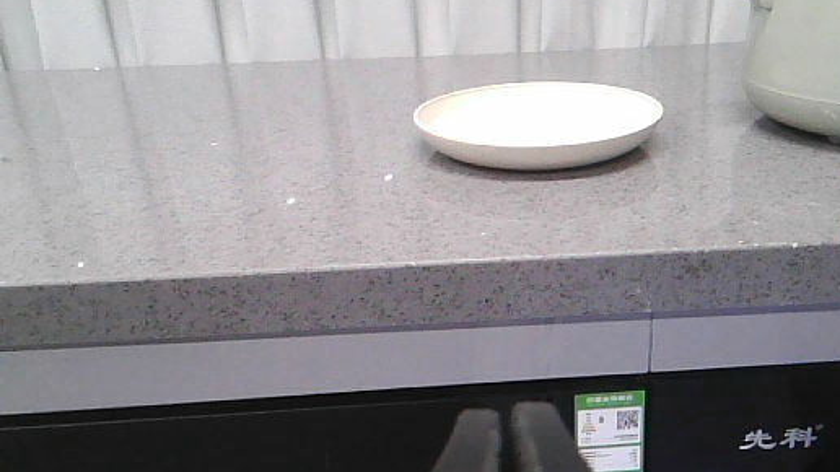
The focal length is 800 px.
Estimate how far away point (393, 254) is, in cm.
46.4
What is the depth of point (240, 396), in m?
0.487
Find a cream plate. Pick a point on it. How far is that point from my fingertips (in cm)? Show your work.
Where the fingertips would meet: pixel (504, 460), depth ~ 12.0 cm
Cream plate: pixel (529, 126), depth ~ 68.0 cm
Forward = object depth - fingertip depth = 68.0 - 12.0 = 56.0 cm
Right of the fingertips ~ 2.3 cm
Down from the fingertips ~ -14.2 cm
Distance = sqrt(forward**2 + right**2 + down**2) = sqrt(56.0**2 + 2.3**2 + (-14.2)**2) = 57.8 cm
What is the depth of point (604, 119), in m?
0.674
